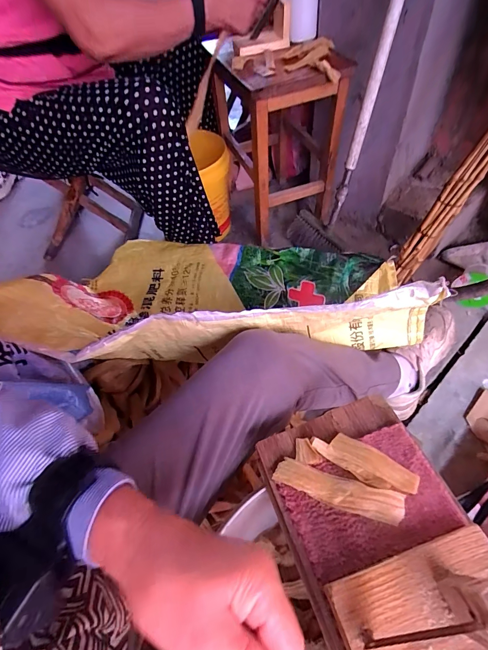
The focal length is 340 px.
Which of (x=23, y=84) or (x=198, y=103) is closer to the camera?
(x=23, y=84)

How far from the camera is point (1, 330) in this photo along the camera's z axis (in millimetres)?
558

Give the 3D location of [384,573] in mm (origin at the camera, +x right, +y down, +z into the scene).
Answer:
(115, 202, 274)

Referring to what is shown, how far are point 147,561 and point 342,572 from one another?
0.190 metres

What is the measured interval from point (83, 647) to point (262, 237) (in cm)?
89.9

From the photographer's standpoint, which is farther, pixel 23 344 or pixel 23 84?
pixel 23 84

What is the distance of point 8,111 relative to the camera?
0.665m

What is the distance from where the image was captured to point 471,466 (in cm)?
60.6

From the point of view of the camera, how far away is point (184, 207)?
746mm

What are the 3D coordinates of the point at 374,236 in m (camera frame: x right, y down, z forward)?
(0.389, -0.264, 1.005)

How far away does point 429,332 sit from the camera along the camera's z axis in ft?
2.090

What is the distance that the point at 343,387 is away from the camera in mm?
516

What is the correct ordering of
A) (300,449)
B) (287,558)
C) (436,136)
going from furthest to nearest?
1. (436,136)
2. (287,558)
3. (300,449)

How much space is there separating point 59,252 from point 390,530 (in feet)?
3.723

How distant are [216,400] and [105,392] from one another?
1.191 ft

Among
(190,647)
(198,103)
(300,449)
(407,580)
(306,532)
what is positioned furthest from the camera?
(198,103)

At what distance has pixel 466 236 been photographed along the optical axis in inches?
37.81

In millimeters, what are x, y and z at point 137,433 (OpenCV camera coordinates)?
(-125, 126, 393)

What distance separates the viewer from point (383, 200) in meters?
0.924

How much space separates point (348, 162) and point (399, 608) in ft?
2.648

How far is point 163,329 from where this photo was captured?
1.551 feet

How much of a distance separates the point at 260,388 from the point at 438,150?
0.986m

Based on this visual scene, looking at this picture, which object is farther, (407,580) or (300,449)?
(300,449)
